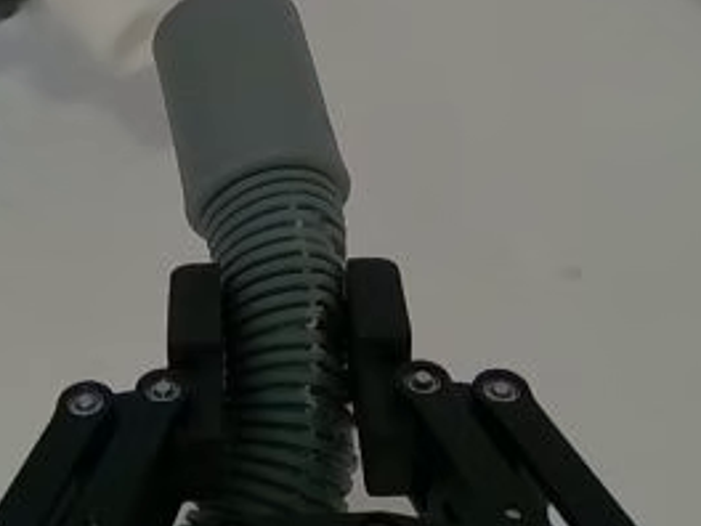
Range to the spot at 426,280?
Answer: ~34.3 cm
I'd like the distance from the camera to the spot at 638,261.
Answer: ~35.9 cm
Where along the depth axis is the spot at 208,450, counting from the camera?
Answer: ~15.4 cm
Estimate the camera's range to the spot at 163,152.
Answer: ~35.8 cm
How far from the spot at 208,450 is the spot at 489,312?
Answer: ~19.6 cm
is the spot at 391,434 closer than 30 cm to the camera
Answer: yep
